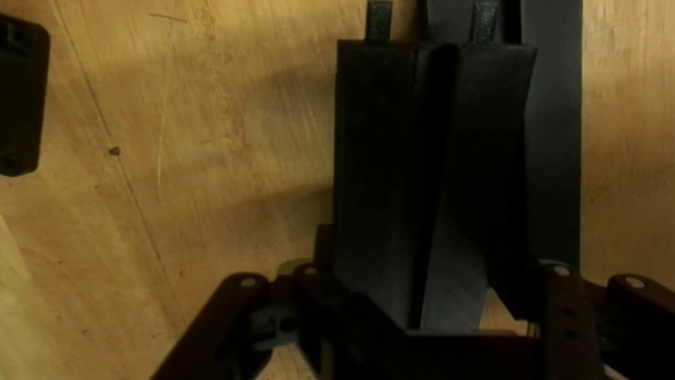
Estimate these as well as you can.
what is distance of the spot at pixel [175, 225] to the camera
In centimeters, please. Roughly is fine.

22 cm

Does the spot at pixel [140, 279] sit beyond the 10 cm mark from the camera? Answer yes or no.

yes

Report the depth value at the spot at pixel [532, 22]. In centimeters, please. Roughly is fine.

17 cm

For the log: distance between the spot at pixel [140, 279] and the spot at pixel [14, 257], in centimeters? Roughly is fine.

8 cm

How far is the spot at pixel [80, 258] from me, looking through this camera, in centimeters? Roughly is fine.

23 cm

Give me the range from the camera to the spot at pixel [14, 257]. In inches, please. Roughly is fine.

9 in

